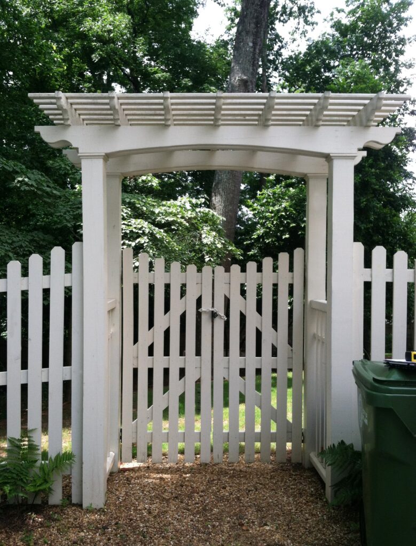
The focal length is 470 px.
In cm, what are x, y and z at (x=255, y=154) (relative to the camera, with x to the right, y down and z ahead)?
(38, -95, 375)

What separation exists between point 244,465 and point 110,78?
1063cm

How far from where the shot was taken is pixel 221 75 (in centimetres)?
1204

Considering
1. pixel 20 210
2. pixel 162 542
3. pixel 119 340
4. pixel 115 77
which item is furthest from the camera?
pixel 115 77

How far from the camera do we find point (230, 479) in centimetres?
357

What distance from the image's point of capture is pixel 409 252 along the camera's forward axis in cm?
886

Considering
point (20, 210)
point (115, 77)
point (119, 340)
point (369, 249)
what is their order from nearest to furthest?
point (119, 340) < point (20, 210) < point (369, 249) < point (115, 77)

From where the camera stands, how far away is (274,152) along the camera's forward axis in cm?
353

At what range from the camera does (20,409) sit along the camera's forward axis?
10.3 ft

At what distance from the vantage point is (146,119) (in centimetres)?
309

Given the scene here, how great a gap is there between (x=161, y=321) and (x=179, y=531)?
5.10 ft

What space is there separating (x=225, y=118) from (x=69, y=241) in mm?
3893

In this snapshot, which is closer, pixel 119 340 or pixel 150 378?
pixel 119 340

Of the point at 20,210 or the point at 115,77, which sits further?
the point at 115,77

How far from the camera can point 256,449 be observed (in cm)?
438

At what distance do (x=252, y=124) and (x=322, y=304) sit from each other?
4.48 feet

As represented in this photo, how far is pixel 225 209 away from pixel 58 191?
281 centimetres

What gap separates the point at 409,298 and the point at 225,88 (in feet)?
22.0

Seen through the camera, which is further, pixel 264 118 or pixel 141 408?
pixel 141 408

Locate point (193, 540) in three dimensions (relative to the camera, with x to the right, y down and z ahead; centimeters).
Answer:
(-8, 155, 271)

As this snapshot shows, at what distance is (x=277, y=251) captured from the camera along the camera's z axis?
888 centimetres

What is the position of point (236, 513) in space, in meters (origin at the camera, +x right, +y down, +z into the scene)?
(0.18, 1.56, 3.03)

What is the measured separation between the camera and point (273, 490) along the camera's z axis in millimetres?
3365
